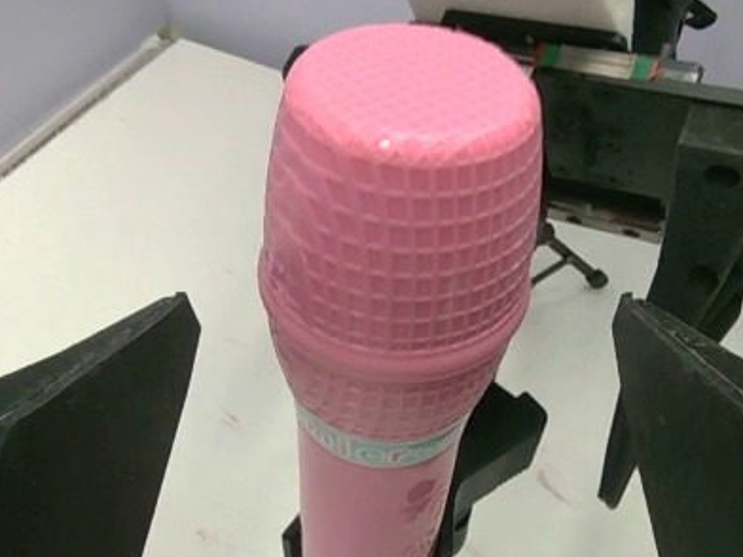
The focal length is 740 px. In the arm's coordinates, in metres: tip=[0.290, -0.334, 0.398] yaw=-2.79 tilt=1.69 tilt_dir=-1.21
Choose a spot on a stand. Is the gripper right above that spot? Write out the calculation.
Stand: pixel (503, 432)
Going straight down, the gripper lands at: (403, 318)
Error right in the image ~ 0.034 m
Error up in the image ~ 0.021 m (measured parallel to the ground, though from here the point appears below the landing spot)
Image right, in the arm's axes = (cos(yaw), sin(yaw)) = (cos(-2.79), sin(-2.79)) = (-0.939, -0.344)
Image up, in the arm's axes = (-sin(yaw), cos(yaw)) = (0.344, -0.939)
Move = error right * image right + error up * image up = 0.034 * (-0.939, -0.344) + 0.021 * (0.344, -0.939) = (-0.025, -0.031) m
Target = tip + move = (0.290, -0.334) + (-0.025, -0.031) = (0.265, -0.365) m
Length of the move = sqrt((-0.025)**2 + (-0.031)**2) = 0.040 m
Lined up (within 0.02 m)? 0.040 >= 0.02, so no
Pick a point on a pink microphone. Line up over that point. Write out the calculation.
Pink microphone: pixel (402, 186)
Going straight down, the gripper lands at: (403, 318)
Error right in the image ~ -0.003 m
Error up in the image ~ -0.023 m (measured parallel to the ground, though from here the point appears above the landing spot)
Image right, in the arm's axes = (cos(yaw), sin(yaw)) = (cos(-2.79), sin(-2.79)) = (-0.939, -0.344)
Image up, in the arm's axes = (-sin(yaw), cos(yaw)) = (0.344, -0.939)
Move = error right * image right + error up * image up = -0.003 * (-0.939, -0.344) + (-0.023) * (0.344, -0.939) = (-0.005, 0.023) m
Target = tip + move = (0.290, -0.334) + (-0.005, 0.023) = (0.285, -0.311) m
Length of the move = sqrt((-0.005)**2 + 0.023**2) = 0.024 m
Lined up already (within 0.02 m)? 0.024 >= 0.02, so no
